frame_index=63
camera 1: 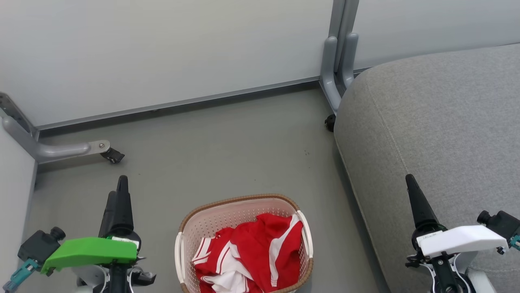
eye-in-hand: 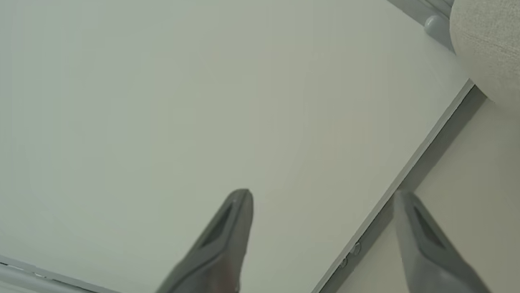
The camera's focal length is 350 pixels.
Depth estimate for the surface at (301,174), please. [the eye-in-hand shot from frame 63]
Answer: 820 mm
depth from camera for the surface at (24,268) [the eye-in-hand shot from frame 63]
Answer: 941 mm
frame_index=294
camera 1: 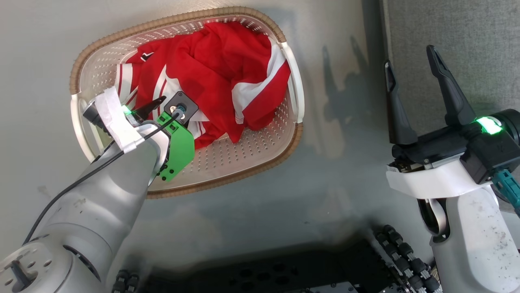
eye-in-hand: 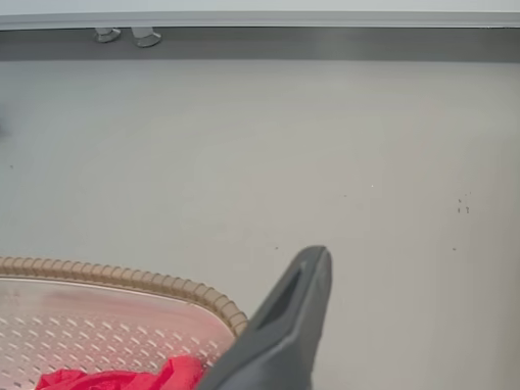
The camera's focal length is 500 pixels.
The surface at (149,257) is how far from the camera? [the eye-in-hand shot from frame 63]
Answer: 930 mm
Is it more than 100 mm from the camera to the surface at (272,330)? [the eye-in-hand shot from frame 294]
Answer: Nope
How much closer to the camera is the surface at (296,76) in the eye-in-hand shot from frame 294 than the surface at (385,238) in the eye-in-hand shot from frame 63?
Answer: 196 mm
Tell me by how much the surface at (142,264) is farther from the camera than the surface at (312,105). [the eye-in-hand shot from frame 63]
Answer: 185 mm
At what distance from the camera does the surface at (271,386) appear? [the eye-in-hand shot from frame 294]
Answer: 80 mm
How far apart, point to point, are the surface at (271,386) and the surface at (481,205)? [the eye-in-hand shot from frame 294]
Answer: 443 mm
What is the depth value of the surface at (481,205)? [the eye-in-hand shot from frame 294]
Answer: 466 mm
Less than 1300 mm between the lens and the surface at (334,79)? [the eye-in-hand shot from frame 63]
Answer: Yep
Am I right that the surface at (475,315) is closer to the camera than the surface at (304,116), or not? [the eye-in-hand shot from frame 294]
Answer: Yep
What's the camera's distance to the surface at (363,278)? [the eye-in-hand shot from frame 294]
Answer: 450 mm
